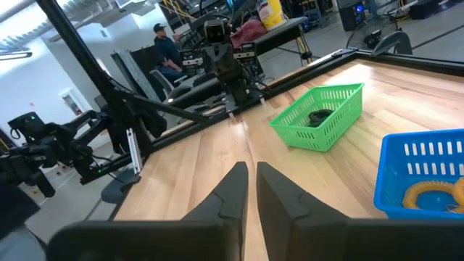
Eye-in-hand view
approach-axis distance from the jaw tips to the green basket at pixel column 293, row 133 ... 27.9 centimetres.
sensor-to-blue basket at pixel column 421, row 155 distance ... 25.8 centimetres.
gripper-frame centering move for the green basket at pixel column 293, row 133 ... Right by 9.8 centimetres / down by 8.7 centimetres.
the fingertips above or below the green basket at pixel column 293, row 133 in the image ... Below.
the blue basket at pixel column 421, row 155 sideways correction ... Right by 20.2 centimetres.
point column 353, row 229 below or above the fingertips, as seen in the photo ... Below.
